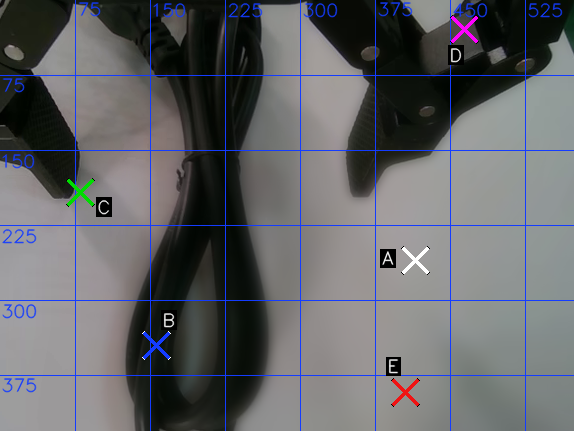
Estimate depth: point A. roughly 20.4 centimeters
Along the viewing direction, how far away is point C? roughly 14.6 centimeters
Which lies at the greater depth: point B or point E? point E
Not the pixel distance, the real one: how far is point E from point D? roughly 13.8 centimeters
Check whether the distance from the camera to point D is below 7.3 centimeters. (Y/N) N
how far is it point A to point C roughly 14.7 centimeters
